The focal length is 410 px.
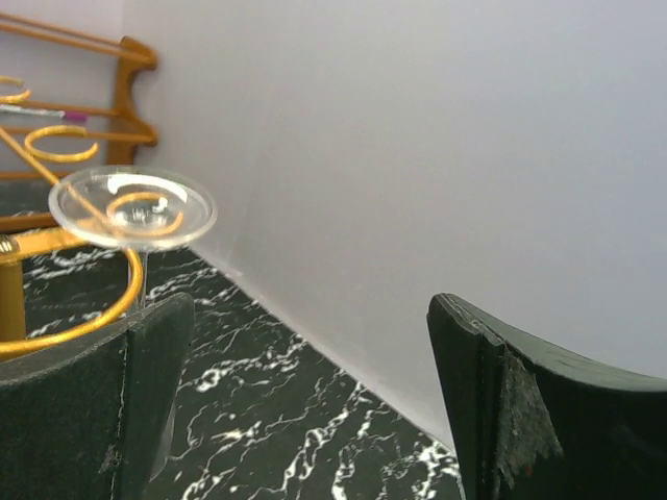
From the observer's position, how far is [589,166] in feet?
1.485

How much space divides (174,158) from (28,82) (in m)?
0.265

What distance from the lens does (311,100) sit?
2.020 ft

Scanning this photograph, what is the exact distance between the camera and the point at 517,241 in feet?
1.664

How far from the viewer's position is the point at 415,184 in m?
0.559

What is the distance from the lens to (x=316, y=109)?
614 millimetres

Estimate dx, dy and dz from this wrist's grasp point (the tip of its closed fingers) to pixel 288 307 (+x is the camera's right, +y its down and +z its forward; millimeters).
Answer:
(-72, 77, 563)

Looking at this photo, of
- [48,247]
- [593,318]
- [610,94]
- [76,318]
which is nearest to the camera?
[48,247]

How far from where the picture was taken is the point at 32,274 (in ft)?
1.914

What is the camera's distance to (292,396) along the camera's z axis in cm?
56.7

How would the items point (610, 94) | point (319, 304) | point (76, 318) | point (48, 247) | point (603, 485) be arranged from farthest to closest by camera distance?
point (319, 304) > point (76, 318) > point (610, 94) > point (48, 247) > point (603, 485)

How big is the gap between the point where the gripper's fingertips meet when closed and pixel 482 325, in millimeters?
63

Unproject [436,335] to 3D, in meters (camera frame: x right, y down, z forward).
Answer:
(0.035, 0.029, 0.143)

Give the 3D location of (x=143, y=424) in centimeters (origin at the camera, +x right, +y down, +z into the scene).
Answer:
(-5.0, 4.5, 10.6)

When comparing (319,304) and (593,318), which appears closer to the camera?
(593,318)

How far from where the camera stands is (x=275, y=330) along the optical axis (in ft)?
2.200

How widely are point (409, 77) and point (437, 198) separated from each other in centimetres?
16.2

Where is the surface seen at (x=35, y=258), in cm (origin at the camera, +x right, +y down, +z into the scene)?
(-44.9, 0.7, 61.0)

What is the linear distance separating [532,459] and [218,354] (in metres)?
0.554

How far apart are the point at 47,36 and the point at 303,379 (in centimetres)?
67.7

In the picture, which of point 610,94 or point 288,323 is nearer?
point 610,94

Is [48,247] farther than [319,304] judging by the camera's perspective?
No

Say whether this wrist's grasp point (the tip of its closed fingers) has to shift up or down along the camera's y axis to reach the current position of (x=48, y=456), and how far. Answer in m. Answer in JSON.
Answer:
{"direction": "down", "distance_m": 0.018}

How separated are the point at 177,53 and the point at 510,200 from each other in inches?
24.57

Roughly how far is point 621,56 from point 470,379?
1.534ft

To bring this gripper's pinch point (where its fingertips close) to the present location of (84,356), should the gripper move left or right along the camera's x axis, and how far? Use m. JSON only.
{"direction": "left", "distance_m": 0.043}

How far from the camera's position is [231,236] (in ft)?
2.465
